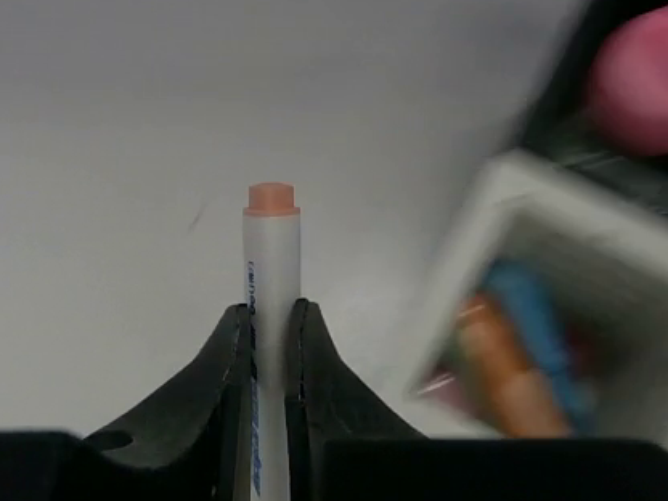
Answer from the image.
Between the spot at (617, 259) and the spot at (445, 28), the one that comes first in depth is the spot at (617, 259).
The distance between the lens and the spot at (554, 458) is thirty-four millimetres.
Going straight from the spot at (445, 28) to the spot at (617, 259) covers one hundred ninety-two millimetres.
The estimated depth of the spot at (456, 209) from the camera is three hundred thirty-six millimetres.
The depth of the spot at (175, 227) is three hundred thirty-six millimetres.
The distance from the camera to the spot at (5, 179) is three hundred forty-five millimetres.
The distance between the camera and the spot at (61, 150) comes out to three hundred forty-nine millimetres.
